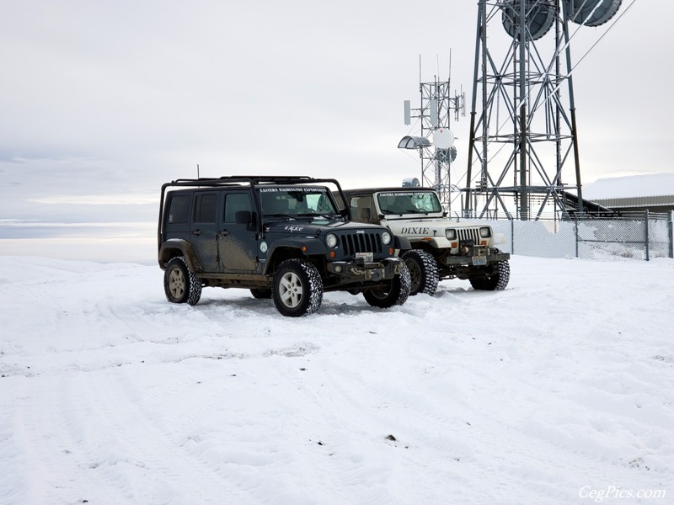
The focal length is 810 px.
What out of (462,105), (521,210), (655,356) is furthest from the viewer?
(462,105)

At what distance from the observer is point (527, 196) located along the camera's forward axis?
117 feet

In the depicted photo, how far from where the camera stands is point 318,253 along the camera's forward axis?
1181 cm

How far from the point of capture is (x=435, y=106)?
141 ft

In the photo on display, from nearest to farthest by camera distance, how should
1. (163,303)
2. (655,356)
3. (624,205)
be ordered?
(655,356) < (163,303) < (624,205)

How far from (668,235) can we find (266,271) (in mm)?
17900

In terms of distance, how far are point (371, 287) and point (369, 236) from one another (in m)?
0.81

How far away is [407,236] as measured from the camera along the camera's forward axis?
15203 mm

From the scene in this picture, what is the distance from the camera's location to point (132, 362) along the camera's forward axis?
866cm

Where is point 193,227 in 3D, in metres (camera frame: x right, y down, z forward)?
(-2.47, -0.43, 13.95)

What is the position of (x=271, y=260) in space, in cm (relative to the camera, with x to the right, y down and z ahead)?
(-100, 12, 1243)

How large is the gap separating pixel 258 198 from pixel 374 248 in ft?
6.58

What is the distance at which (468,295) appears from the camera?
15188 millimetres

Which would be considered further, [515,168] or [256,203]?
[515,168]

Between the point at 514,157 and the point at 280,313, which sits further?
the point at 514,157

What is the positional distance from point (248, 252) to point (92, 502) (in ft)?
27.6

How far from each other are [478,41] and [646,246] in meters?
15.1

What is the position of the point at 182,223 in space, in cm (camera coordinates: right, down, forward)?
(-271, -51, 1420)

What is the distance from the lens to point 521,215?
34.2 meters

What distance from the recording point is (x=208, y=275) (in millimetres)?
13664

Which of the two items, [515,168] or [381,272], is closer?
[381,272]

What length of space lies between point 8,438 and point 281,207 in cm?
757

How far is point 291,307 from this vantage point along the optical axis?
39.2 ft
